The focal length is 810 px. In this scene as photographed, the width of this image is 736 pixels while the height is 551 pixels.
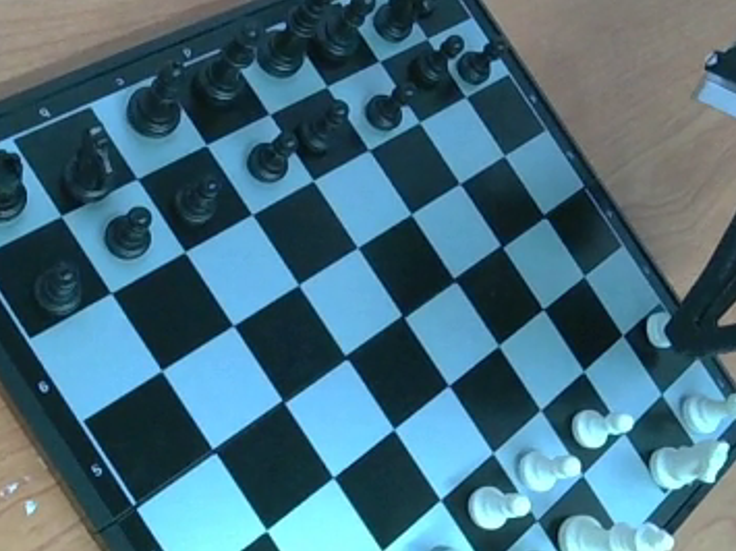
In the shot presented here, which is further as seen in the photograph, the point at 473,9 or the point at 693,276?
the point at 693,276

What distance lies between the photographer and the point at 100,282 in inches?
10.52

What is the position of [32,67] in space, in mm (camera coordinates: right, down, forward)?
(-126, -79, 297)

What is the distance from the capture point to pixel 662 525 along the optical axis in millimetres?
353

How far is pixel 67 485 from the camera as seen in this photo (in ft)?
0.803

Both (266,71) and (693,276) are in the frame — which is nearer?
(266,71)

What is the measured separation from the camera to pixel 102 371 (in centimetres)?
25.8

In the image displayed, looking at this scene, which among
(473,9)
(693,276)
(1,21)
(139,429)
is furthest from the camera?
(693,276)

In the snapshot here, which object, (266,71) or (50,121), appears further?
(266,71)

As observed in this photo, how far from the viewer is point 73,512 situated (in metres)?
0.255

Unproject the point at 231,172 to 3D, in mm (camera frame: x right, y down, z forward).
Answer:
(-52, -39, 305)

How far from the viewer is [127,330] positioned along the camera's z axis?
0.875 feet

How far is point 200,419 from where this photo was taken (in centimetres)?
26.9

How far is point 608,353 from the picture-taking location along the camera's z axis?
36.8cm

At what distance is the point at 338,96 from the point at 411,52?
0.049 metres

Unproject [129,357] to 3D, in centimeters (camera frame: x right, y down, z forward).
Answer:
(-8.0, 2.7, 26.4)

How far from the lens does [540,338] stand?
352 mm

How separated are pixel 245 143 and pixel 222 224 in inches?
1.42

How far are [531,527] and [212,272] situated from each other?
0.158 m

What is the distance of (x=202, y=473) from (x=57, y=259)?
0.087 meters

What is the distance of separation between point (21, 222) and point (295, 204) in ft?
0.337

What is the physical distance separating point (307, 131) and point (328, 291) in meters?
0.064

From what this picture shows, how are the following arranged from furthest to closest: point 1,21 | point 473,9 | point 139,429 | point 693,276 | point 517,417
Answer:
1. point 693,276
2. point 473,9
3. point 517,417
4. point 1,21
5. point 139,429
